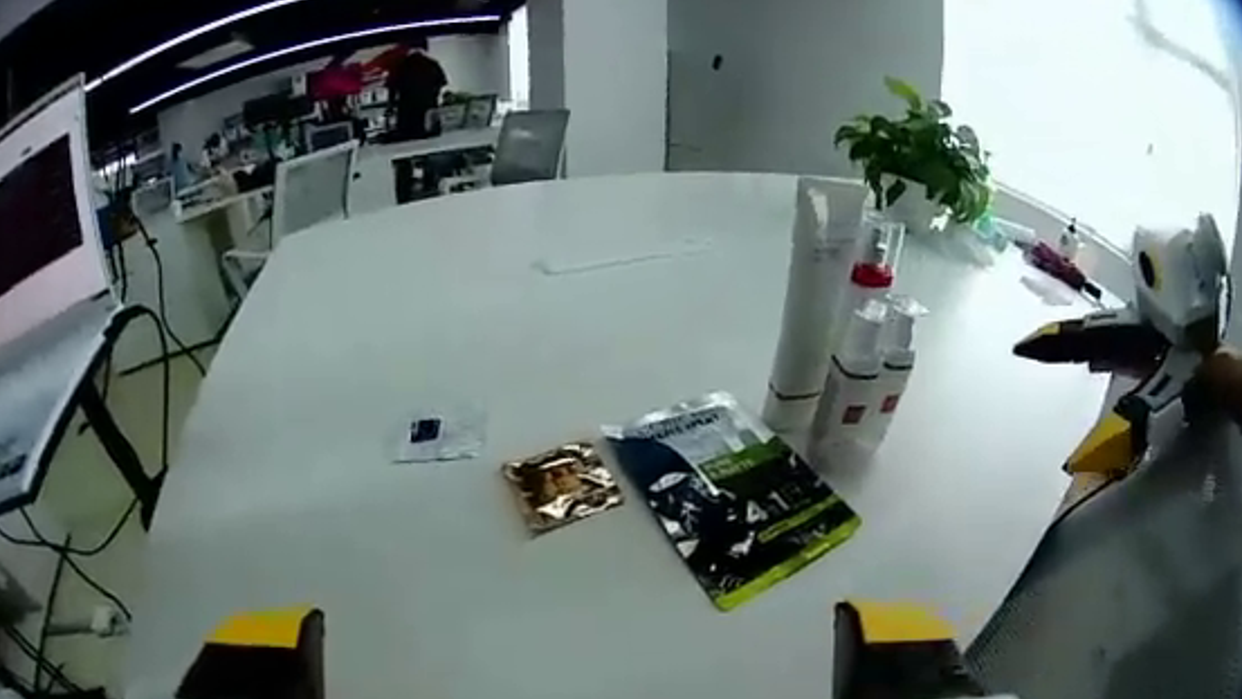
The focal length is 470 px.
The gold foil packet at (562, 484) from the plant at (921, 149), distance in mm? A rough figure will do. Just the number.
1014
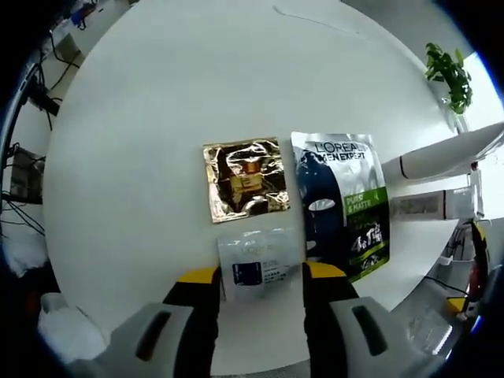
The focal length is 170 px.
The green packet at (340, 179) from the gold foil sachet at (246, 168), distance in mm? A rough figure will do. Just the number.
88
